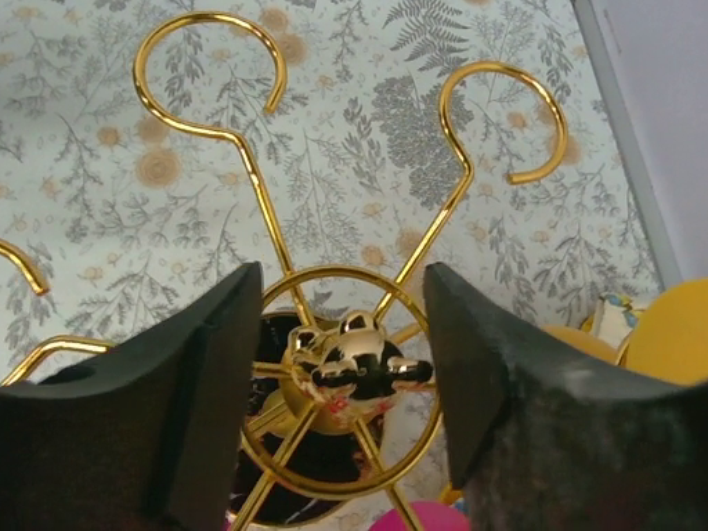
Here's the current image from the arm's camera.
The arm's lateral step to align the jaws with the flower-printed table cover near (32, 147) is 0.279 m left.
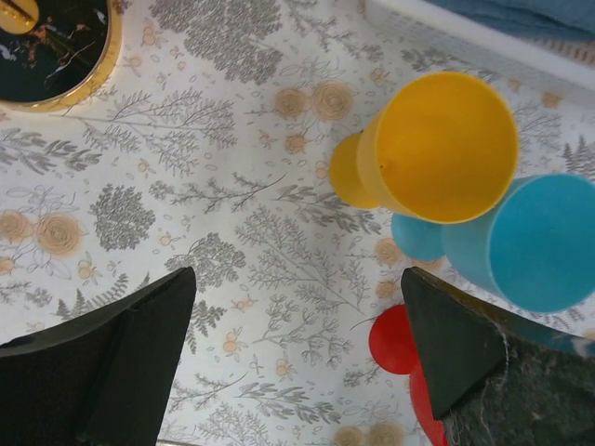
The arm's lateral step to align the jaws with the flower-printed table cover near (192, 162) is 0.102 m left.
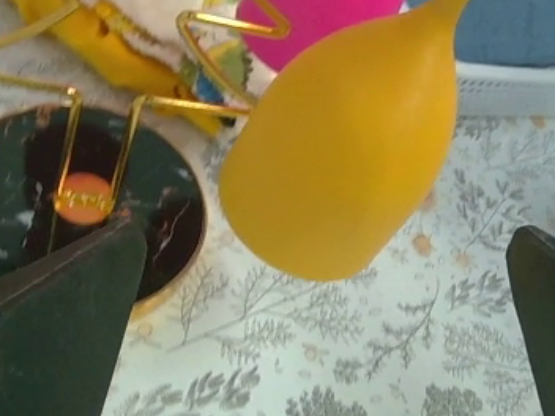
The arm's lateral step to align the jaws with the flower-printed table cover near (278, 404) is 0.029 m left.
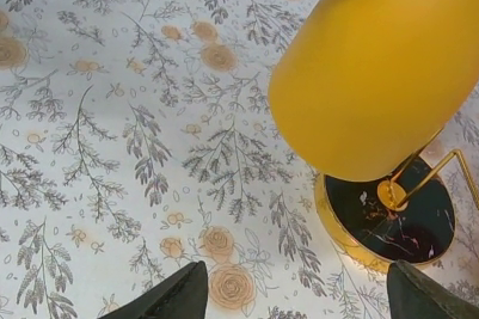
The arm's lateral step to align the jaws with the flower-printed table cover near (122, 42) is 0.178 m left.
